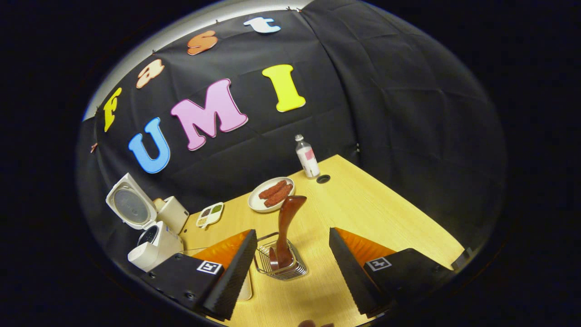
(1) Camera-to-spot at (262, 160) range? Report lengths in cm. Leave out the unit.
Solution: 72.7
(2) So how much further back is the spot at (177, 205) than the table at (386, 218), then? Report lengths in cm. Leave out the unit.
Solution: 31.3
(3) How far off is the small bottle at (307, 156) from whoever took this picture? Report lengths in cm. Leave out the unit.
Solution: 50.6
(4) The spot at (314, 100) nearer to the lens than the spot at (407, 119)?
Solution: No
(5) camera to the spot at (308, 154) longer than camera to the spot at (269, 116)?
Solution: No
